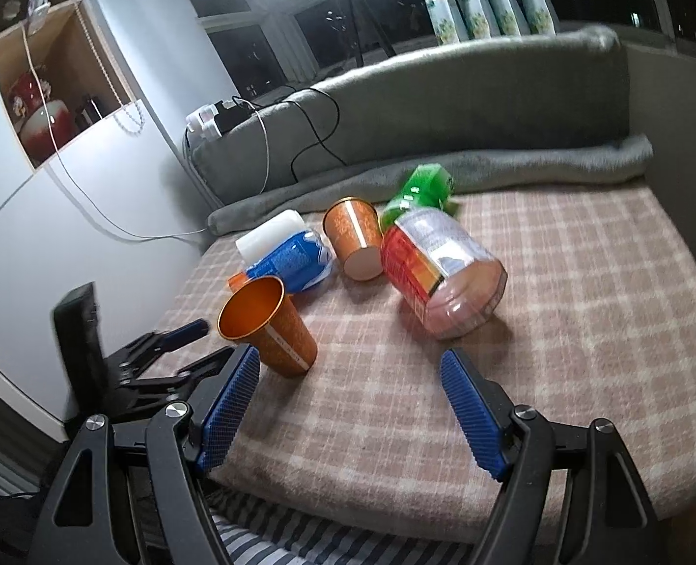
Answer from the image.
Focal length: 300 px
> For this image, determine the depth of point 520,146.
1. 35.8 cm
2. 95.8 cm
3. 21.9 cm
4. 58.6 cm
1. 35.8 cm
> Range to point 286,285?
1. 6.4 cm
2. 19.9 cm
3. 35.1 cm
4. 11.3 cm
3. 35.1 cm
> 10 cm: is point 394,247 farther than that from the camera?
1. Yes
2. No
1. Yes
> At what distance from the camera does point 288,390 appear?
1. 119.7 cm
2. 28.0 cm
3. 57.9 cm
2. 28.0 cm
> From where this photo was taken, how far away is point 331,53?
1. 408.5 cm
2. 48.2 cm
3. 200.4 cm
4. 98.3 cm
4. 98.3 cm
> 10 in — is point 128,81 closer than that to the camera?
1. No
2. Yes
1. No
